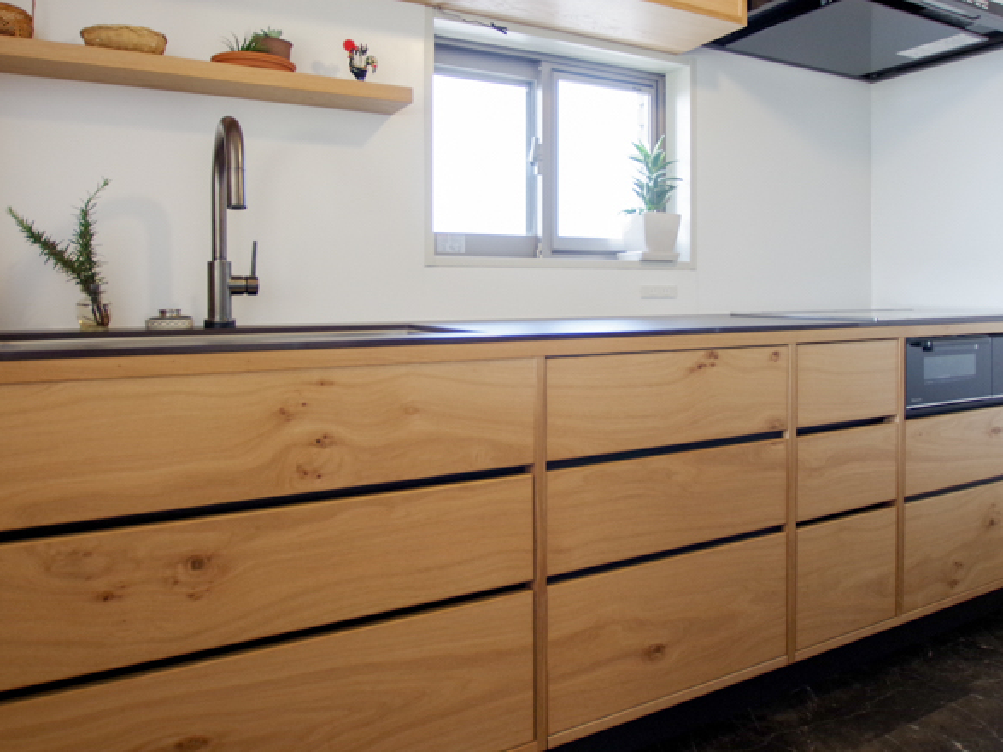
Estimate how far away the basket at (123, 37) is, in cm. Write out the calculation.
Endpoints: (80, 32), (166, 42)
True size ≈ 17.6 cm
Size in the image = √((166 - 80)² + (42 - 32)²) = 87 px
Focal length ≈ 730 px
Distance = focal length × true size / size in the image = 730 × 17.6 / 87 = 147.7 cm
